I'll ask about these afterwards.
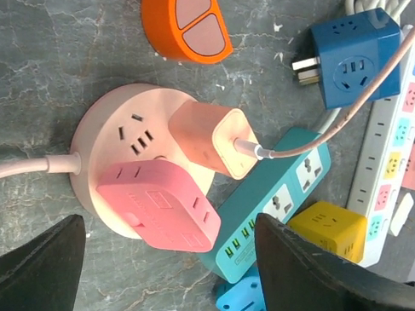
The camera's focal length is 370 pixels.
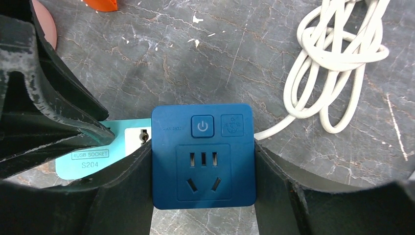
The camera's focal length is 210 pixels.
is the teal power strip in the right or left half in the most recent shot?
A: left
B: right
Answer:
A: left
